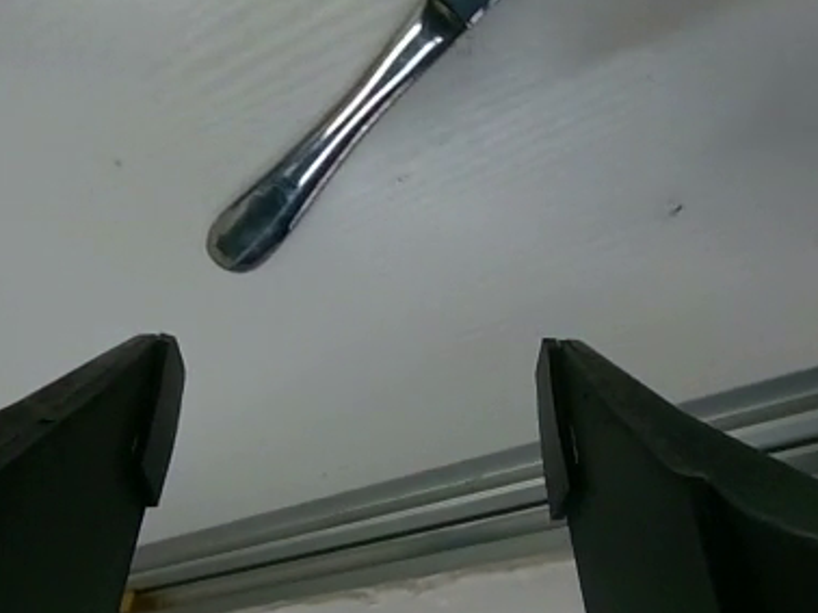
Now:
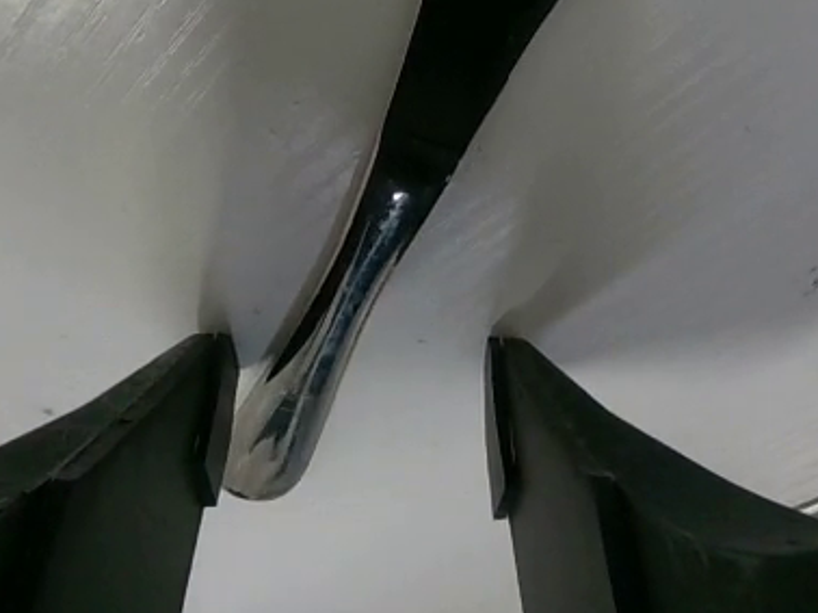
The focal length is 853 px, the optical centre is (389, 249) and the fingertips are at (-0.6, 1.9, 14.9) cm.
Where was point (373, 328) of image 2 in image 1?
[366, 144]
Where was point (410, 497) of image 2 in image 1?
[346, 316]
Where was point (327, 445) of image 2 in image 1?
[299, 243]
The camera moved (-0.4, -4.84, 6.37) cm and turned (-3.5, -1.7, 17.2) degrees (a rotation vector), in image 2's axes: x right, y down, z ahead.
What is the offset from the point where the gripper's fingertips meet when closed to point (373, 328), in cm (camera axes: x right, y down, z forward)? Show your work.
In image 1: (366, 144)
Lens distortion: small
Corrected for the turn = (366, 144) rotated by (3.5, 1.7, -17.2) degrees = (353, 99)
Shift in y = 99 − 328 = -229 px
Pixels from centre = 99 − 249 = -150 px
Depth = (focal length × move down − pixels from centre × move ahead) / shift = (853 × (-4.84) − (-150) × 6.37) / (-229) = (-4128.52 − (-955.5)) / (-229) = -3173.02 / (-229) = 13.9 cm
Right of the camera = (x − centre x) × depth / focal length = (373 − 389) × 13.9 / 853 = -0.3 cm
Down from the camera = (y − centre y) × depth / focal length = (328 − 249) × 13.9 / 853 = 1.3 cm
Offset = (right, down, depth) − fingertips = (-0.3, 1.3, 13.9) − (-0.6, 1.9, 14.9) = (0.3, -0.6, -1.0) cm
Is that point where the fingertips would close? maybe
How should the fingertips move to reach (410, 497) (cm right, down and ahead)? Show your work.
In image 1: (346, 316)
Lens distortion: small
Corrected for the turn = (346, 316) rotated by (3.5, 1.7, -17.2) degrees = (385, 270)
Shift in y = 270 − 497 = -227 px
Pixels from centre = 270 − 249 = 21 px
Depth = (focal length × move down − pixels from centre × move ahead) / shift = (853 × (-4.84) − 21 × 6.37) / (-227) = (-4128.52 − 133.77) / (-227) = -4262.29 / (-227) = 18.8 cm
Right of the camera = (x − centre x) × depth / focal length = (410 − 389) × 18.8 / 853 = 0.5 cm
Down from the camera = (y − centre y) × depth / focal length = (497 − 249) × 18.8 / 853 = 5.5 cm
Offset = (right, down, depth) − fingertips = (0.5, 5.5, 18.8) − (-0.6, 1.9, 14.9) = (1.1, 3.6, 3.9) cm
Is that point where the fingertips would close? no
